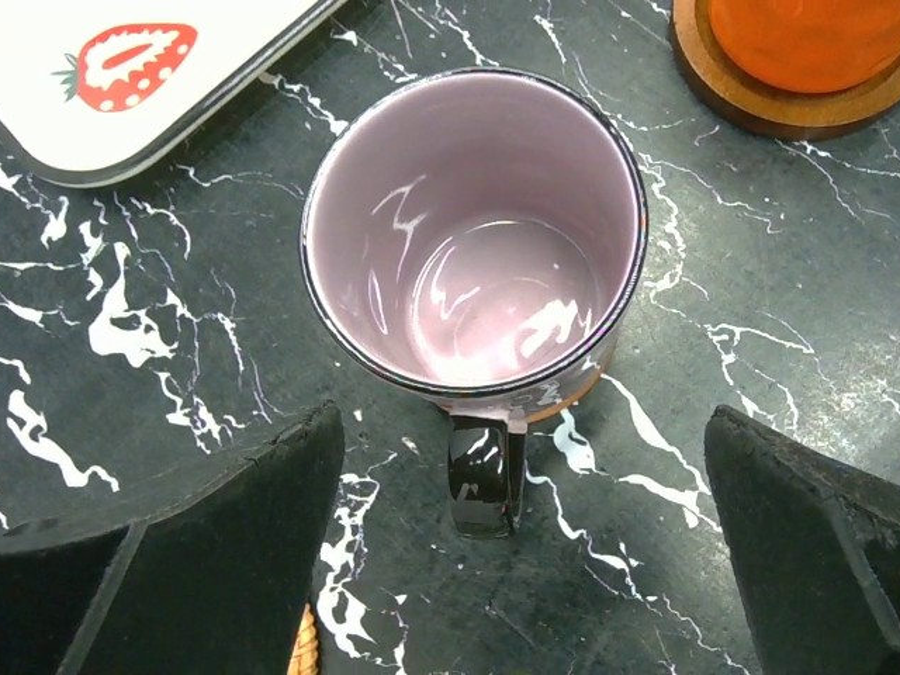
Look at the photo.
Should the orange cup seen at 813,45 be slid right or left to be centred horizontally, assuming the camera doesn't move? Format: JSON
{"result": "left"}

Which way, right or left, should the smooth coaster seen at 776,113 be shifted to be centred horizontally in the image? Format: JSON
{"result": "left"}

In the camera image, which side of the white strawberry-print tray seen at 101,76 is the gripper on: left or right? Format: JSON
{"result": "right"}

